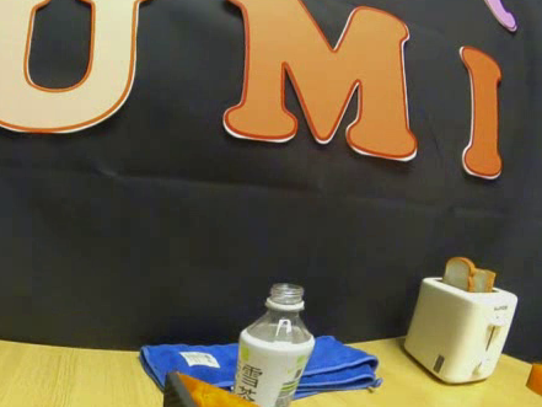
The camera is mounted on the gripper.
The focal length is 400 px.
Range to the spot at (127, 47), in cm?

Somewhere near 54.1 cm.

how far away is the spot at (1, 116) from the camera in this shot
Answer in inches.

It's 18.6 in away.

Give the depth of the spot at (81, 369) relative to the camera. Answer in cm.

I'd say 47.6 cm.

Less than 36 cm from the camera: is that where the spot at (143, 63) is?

No.

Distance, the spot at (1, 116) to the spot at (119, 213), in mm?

I'd say 253 mm.

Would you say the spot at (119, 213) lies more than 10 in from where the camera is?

Yes.

